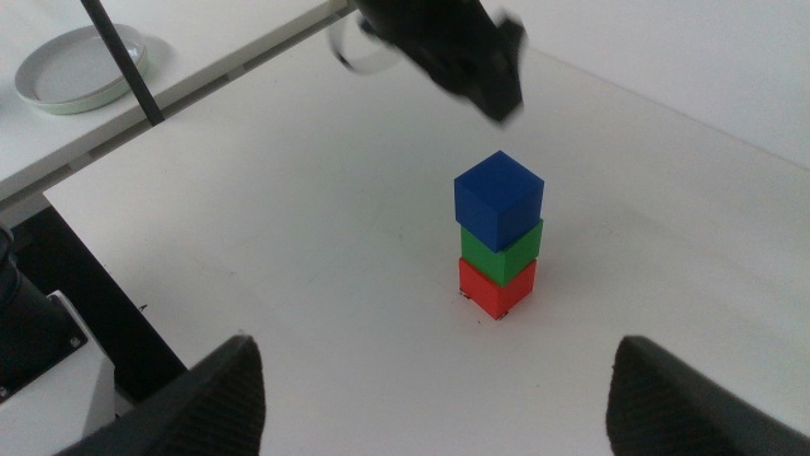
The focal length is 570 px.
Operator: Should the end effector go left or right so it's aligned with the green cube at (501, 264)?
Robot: right
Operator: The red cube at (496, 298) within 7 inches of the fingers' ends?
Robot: no
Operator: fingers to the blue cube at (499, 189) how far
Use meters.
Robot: 0.321 meters
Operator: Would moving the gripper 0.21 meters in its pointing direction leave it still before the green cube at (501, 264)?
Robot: yes
